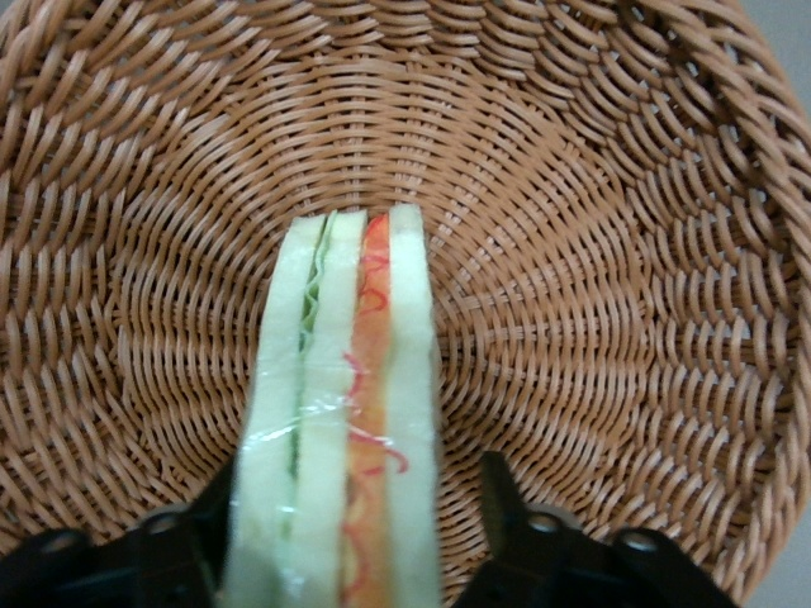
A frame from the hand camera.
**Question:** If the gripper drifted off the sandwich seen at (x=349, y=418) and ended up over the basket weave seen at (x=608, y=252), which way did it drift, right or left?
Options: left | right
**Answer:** right

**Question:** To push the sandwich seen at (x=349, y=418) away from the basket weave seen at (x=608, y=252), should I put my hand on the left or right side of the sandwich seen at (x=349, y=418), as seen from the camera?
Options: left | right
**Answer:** right

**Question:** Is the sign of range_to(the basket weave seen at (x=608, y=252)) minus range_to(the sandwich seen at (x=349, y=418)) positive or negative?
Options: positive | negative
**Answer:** positive

